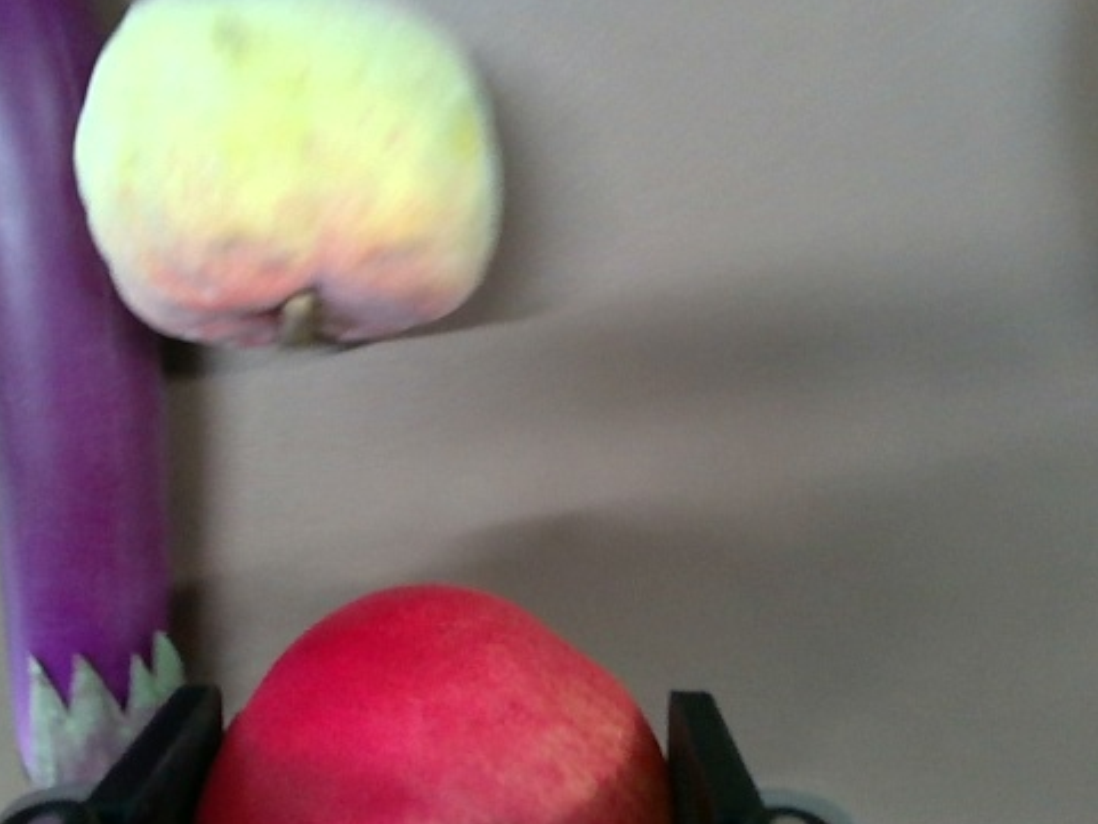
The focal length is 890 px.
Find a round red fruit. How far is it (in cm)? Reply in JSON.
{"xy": [439, 820], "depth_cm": 11.3}
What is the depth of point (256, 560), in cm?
23.1
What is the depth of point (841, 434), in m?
0.221
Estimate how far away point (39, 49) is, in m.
0.168
